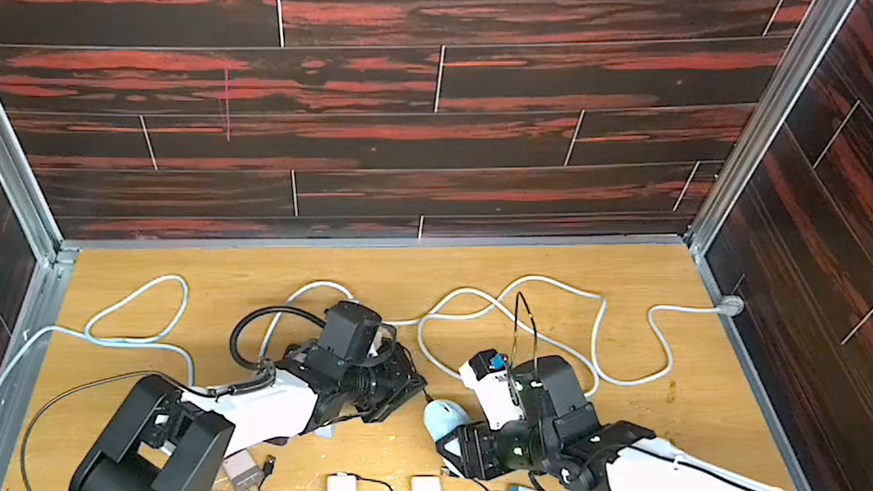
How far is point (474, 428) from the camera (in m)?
0.790
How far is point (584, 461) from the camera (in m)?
0.649
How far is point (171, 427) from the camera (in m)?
0.580
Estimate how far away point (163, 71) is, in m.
0.976
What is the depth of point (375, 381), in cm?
84.5
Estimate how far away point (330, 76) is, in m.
0.982
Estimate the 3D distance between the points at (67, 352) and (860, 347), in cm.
113.2
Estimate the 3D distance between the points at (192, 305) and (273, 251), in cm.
18.7
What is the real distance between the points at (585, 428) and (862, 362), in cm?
44.6
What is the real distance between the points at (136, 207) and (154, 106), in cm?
22.4
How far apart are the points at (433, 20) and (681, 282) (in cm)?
62.7
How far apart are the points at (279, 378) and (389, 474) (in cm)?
32.3
